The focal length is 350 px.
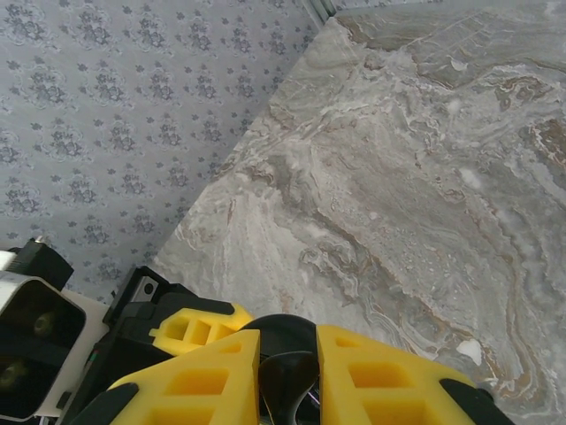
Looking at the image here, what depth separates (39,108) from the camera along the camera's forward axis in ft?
1.692

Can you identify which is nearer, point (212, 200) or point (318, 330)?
point (318, 330)

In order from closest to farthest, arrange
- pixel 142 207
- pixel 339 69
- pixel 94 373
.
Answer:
1. pixel 94 373
2. pixel 339 69
3. pixel 142 207

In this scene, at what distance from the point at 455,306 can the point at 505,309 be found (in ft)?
0.132

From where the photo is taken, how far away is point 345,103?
549mm

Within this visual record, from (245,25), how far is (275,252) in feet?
1.483

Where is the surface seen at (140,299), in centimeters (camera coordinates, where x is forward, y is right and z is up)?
(18.9, -7.9, -4.8)

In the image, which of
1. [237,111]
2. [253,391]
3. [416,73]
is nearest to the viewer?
[253,391]

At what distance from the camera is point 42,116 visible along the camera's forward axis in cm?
52.2

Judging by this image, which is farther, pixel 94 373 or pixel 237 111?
pixel 237 111

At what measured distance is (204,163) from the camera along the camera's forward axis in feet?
2.334

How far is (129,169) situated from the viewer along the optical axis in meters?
0.626

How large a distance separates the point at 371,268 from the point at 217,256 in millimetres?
263

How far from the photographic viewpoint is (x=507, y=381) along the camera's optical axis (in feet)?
0.911

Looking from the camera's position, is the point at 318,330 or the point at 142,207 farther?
the point at 142,207

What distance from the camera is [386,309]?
36.1 centimetres

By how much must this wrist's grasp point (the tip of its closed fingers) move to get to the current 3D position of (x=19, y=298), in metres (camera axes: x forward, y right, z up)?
(0.056, -0.118, -0.002)

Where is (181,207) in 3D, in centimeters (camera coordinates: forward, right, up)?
(71.5, -21.3, 0.9)

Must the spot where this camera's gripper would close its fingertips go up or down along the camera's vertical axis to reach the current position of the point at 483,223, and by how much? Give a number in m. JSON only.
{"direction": "up", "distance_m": 0.024}

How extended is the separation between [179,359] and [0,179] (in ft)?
1.996

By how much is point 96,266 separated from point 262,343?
25.99 inches

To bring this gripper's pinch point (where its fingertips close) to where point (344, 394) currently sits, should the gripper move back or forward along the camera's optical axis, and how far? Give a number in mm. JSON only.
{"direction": "back", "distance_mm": 34}

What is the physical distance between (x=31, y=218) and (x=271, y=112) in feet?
1.471

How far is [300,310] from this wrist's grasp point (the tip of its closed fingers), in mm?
339

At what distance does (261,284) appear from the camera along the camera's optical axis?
476 mm

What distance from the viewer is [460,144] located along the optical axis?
0.398 m

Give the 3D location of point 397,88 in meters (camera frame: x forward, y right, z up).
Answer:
(0.498, 0.163, 0.179)
